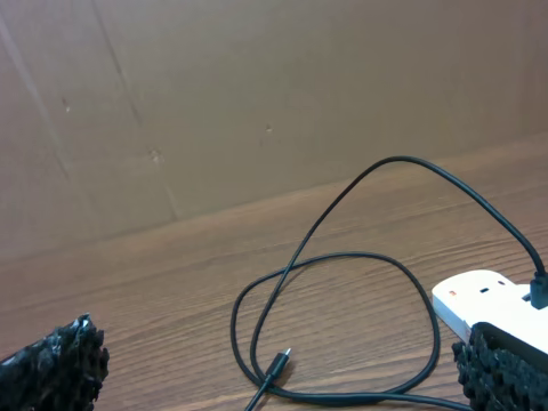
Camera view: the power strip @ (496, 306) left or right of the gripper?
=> right
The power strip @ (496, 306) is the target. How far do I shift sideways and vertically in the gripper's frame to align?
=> right 14.4 cm / down 10.1 cm
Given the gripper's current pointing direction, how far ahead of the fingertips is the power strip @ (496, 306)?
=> 13.3 cm
